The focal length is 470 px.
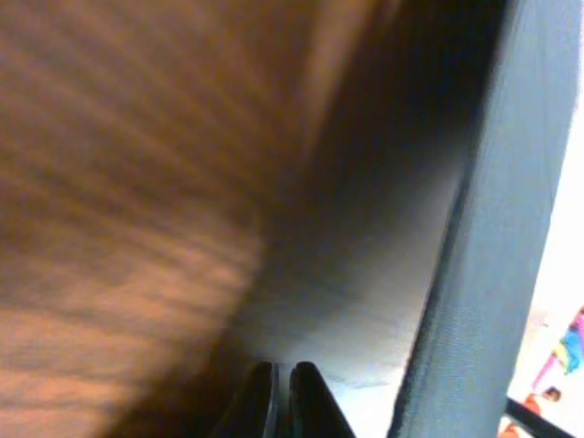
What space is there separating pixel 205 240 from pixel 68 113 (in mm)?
47

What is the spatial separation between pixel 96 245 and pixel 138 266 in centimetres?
1.3

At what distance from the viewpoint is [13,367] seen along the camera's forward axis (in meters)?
0.094

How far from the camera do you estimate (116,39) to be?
7.7cm

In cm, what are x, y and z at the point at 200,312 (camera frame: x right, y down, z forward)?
(-2.5, 2.6, 12.8)

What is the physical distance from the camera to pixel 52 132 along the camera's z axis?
0.253ft

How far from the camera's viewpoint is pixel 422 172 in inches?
6.66

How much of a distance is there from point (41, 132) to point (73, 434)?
0.080 m

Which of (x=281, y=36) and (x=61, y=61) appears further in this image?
(x=281, y=36)

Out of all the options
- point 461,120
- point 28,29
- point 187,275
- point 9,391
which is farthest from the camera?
point 461,120

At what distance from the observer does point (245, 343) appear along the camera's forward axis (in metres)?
0.150

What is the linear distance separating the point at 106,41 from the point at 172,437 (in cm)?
12.2

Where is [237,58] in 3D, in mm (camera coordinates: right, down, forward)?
(-11, -33, 96)

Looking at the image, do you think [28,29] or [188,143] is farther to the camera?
[188,143]

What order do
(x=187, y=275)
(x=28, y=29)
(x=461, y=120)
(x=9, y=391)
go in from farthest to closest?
1. (x=461, y=120)
2. (x=187, y=275)
3. (x=9, y=391)
4. (x=28, y=29)

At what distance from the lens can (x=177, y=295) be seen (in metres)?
0.118

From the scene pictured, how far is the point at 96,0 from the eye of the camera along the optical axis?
7.2cm

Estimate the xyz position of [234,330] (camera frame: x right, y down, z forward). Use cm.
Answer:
(-1.7, 3.4, 14.3)

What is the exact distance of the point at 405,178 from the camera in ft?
0.531

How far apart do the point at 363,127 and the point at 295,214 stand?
0.030 meters

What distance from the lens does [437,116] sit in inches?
6.19

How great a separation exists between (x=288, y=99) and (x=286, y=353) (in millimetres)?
100
